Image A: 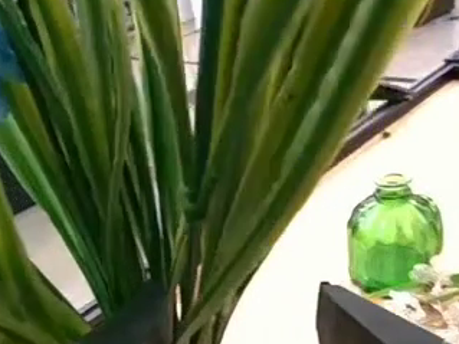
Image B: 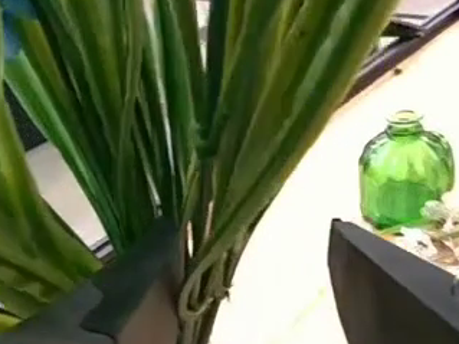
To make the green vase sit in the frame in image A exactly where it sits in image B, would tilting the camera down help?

Yes.

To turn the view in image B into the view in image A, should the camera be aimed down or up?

Up.

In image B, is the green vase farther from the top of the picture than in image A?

No.

